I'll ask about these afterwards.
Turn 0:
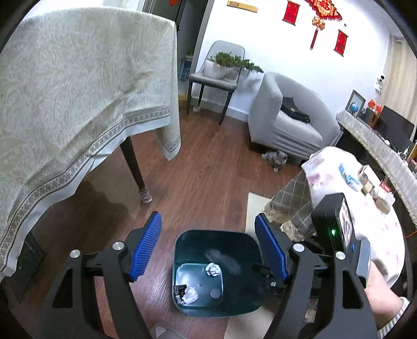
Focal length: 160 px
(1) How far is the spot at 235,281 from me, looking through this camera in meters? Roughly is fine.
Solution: 0.46
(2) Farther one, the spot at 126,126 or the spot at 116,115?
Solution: spot at 126,126
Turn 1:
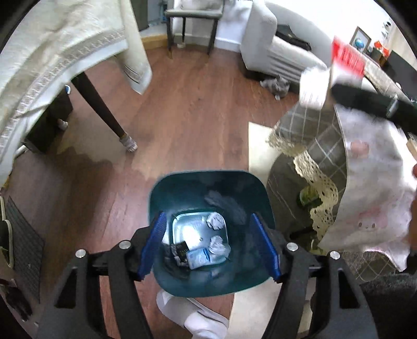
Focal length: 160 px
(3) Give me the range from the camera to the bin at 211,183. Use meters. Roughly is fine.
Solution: 0.35
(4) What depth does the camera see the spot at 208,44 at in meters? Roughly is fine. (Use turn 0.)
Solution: 1.28
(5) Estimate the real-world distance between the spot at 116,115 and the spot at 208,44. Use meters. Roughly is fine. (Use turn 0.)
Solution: 1.61
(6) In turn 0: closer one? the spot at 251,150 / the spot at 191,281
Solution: spot at 191,281
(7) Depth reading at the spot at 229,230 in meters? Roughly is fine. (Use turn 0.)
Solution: 0.72
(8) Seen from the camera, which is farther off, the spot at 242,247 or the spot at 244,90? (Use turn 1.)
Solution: spot at 244,90
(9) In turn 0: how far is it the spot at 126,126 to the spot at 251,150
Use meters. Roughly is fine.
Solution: 1.12
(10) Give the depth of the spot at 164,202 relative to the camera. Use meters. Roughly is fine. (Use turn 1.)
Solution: 0.36
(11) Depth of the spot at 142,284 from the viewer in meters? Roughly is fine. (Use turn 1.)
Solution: 0.41
